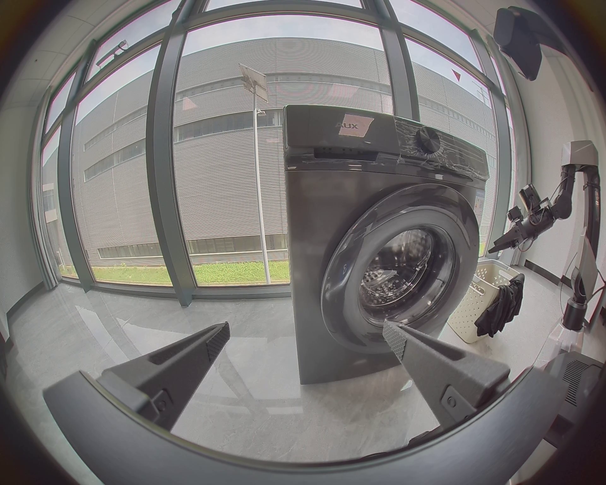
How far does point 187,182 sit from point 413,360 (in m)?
1.164

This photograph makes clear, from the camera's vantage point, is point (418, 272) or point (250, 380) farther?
point (250, 380)

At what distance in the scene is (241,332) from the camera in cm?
76.2

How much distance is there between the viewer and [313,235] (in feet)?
1.015

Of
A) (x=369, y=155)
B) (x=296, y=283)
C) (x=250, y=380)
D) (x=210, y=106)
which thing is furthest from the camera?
(x=210, y=106)

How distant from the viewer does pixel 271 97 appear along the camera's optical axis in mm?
721

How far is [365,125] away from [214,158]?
2.909ft

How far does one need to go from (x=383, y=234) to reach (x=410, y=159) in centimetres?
16.2

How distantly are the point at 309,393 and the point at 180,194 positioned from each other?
1.226 metres

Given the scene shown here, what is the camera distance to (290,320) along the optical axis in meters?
0.861

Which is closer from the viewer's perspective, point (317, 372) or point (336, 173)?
point (336, 173)

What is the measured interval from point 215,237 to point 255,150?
58.3 cm

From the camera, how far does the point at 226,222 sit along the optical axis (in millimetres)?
944

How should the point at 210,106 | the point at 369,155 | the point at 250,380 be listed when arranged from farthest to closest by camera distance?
the point at 210,106 → the point at 250,380 → the point at 369,155

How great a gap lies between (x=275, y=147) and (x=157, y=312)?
4.275 ft

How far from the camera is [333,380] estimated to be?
50.3 centimetres

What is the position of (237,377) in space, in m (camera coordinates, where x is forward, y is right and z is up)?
(0.522, -0.265, -0.554)

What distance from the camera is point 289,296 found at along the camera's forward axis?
106.6 centimetres

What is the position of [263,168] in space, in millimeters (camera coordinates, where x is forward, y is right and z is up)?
(861, -220, 411)

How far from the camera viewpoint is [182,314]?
0.847 metres

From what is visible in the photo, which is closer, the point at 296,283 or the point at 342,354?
the point at 296,283

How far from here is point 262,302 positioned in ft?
3.329

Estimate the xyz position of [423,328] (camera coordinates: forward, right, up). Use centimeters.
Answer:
(40.6, 37.9, -27.3)
